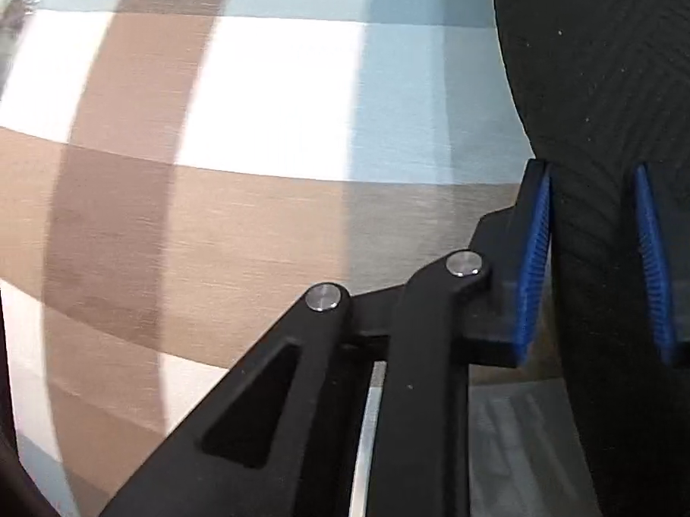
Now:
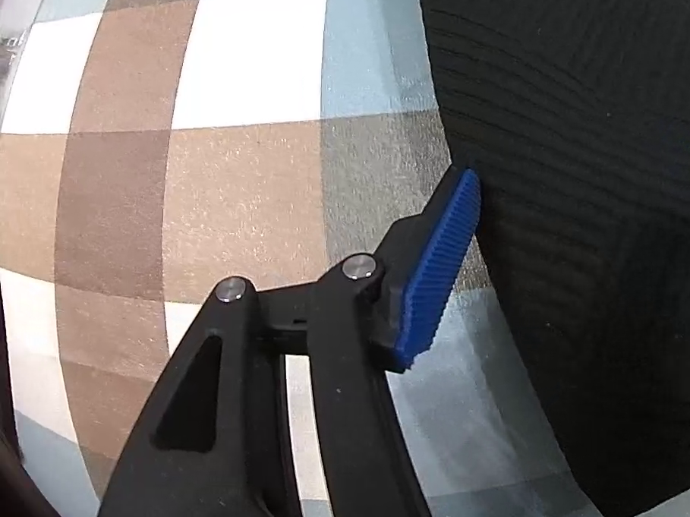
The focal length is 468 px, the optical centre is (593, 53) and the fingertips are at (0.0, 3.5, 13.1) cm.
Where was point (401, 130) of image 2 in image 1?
[436, 205]
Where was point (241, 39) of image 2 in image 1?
[261, 71]
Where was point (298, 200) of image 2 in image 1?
[313, 268]
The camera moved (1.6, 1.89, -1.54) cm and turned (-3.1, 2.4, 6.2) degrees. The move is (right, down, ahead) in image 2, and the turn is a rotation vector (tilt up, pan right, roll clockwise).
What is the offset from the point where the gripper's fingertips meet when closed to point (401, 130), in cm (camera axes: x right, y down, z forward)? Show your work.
Same point in image 1: (436, 205)
Lens distortion: too large to triangulate
Estimated depth ~ 15.1 cm
Right of the camera ~ -6.6 cm
Down from the camera ~ 2.7 cm
Offset = (right, down, depth) - fingertips = (-6.6, 2.7, 15.1) - (0.0, 3.5, 13.1) = (-6.6, -0.8, 2.0) cm
Between the fingers? no
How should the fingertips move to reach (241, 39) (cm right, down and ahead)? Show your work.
Same point in image 1: (261, 71)
Lens distortion: too large to triangulate
Estimated depth ~ 15.0 cm
Right of the camera ~ -14.3 cm
Down from the camera ~ -0.5 cm
Offset = (right, down, depth) - fingertips = (-14.3, -0.5, 15.0) - (0.0, 3.5, 13.1) = (-14.3, -4.0, 1.9) cm
Between the fingers? no
